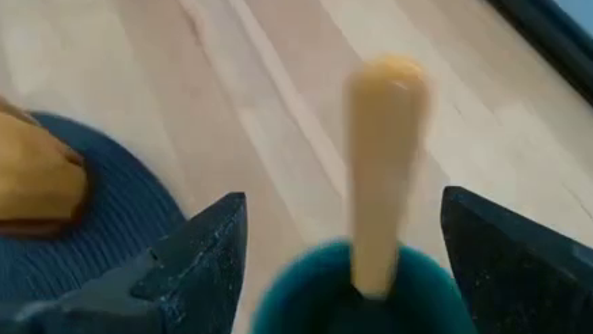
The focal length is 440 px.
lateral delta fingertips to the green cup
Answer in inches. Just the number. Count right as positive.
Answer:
+1.6
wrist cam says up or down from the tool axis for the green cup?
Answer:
down
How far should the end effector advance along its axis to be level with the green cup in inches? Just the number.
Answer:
1.6
